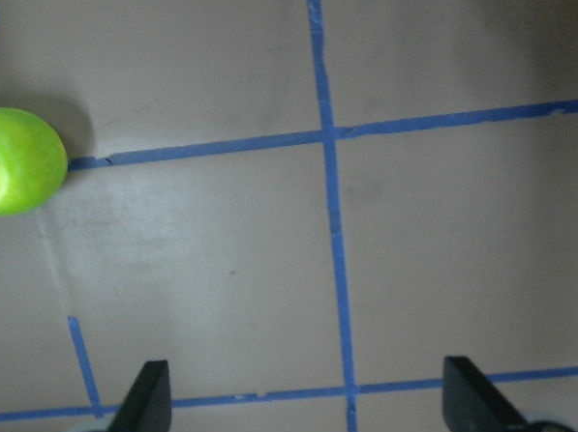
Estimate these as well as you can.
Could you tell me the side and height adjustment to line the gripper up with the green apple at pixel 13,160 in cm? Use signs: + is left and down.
19.0, -7.2
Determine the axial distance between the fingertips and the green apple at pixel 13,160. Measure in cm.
15.9
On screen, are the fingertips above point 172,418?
yes
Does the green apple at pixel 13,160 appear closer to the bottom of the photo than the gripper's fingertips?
no
